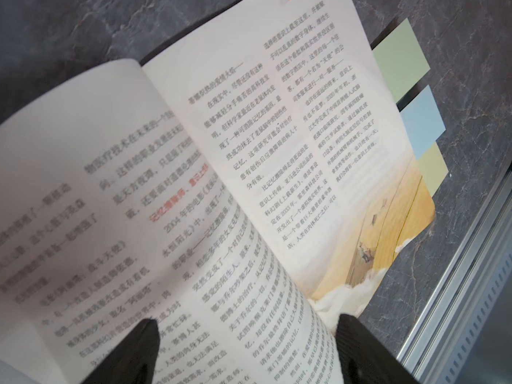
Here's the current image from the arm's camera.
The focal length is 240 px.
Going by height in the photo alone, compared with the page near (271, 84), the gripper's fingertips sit lower.
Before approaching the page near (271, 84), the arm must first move 17 mm right and 71 mm up.
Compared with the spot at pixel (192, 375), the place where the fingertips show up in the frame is higher.
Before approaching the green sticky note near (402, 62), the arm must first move 143 mm right and 85 mm up.
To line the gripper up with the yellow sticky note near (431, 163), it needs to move 202 mm right.
